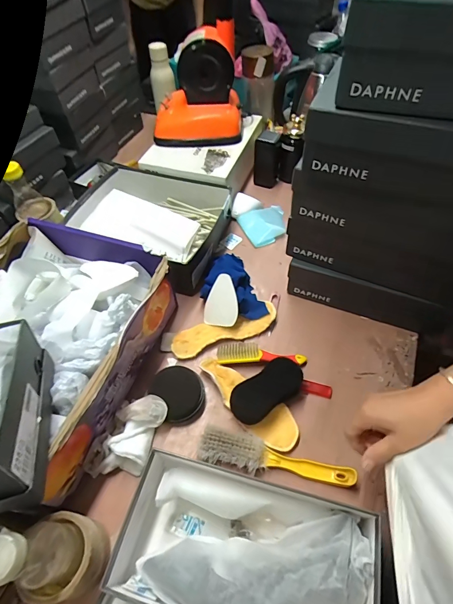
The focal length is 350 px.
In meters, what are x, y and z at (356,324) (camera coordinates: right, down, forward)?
(0.257, 0.043, 0.685)

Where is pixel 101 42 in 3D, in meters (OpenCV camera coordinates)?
(-0.302, -0.627, 0.841)

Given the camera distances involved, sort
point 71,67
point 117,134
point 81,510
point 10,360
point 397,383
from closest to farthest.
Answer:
point 10,360 → point 81,510 → point 397,383 → point 71,67 → point 117,134

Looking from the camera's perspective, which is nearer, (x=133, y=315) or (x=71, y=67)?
(x=133, y=315)

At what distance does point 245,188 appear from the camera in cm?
94.0

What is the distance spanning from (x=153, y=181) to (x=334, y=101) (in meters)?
0.520

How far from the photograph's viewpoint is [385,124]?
39.7 centimetres

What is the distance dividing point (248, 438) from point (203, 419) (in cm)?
8.5

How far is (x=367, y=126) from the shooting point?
406mm

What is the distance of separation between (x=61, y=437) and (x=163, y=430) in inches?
6.93

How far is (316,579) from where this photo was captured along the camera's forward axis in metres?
0.391

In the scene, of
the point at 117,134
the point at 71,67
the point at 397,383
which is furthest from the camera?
the point at 117,134

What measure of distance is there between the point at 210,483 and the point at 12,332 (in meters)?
0.319

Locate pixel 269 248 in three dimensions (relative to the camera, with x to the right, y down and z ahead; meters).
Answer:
(0.098, -0.121, 0.785)

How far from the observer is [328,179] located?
0.483m

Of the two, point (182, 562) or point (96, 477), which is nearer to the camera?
point (182, 562)

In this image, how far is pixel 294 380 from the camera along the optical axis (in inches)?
23.67

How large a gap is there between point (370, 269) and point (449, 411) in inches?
10.54

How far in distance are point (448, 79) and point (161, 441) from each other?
591 millimetres

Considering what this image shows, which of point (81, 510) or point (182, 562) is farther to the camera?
point (81, 510)

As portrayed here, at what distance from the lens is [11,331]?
1.366 feet

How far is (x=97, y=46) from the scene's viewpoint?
32.90 inches

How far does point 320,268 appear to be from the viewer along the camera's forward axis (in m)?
0.635
